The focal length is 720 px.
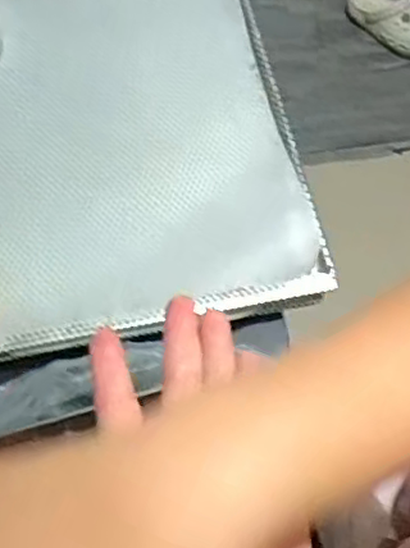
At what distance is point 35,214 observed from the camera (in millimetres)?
592

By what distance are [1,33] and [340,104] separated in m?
1.202

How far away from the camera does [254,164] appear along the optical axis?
0.598 m

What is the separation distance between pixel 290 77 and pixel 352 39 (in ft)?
0.630

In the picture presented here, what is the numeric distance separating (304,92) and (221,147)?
3.948ft

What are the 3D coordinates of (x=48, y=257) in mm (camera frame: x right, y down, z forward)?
(-124, -12, 566)

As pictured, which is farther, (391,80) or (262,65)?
(391,80)

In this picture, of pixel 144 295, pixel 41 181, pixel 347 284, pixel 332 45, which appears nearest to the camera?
pixel 144 295

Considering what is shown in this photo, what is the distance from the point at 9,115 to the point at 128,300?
0.227m

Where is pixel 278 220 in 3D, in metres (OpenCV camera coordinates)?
(0.055, -0.040, 0.543)

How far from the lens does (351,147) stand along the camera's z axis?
165.7cm

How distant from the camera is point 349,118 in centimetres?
171.3

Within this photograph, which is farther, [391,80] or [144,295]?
[391,80]

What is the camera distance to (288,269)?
1.773ft

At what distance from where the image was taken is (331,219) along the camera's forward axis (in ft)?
5.477

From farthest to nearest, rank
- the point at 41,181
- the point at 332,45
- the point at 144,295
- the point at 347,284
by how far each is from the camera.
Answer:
1. the point at 332,45
2. the point at 347,284
3. the point at 41,181
4. the point at 144,295

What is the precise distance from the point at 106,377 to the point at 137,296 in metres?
0.242

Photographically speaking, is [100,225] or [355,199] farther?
[355,199]

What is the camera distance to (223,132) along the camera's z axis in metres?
0.628

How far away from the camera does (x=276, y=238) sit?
0.540 meters

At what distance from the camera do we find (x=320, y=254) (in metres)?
0.553

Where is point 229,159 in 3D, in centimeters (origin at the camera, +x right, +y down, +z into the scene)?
(2.1, -9.6, 60.8)

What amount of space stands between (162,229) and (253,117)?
0.445ft
